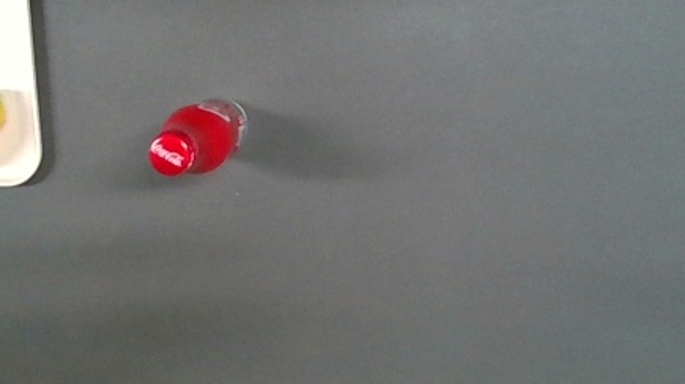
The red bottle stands 18.5 cm high.
